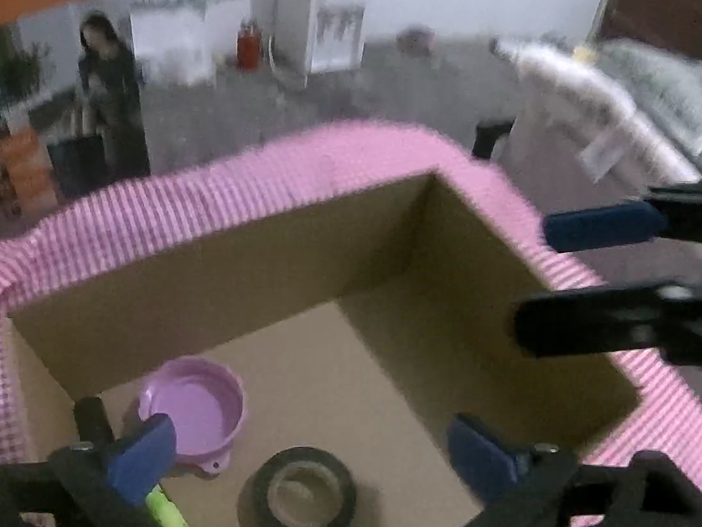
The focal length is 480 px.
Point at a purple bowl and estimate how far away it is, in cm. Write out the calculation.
Location: (198, 392)
Opposite edges: (140, 392), (241, 428)
Size in the image = √((241 − 140)² + (428 − 392)²) = 107 px
Actual size ≈ 7.0 cm
Depth = focal length × actual size / size in the image = 480 × 7.0 / 107 = 31.4 cm
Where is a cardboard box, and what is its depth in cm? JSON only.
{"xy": [360, 317], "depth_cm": 37.7}
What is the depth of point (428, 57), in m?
1.78
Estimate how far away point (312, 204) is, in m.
0.30
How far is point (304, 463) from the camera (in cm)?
29.6
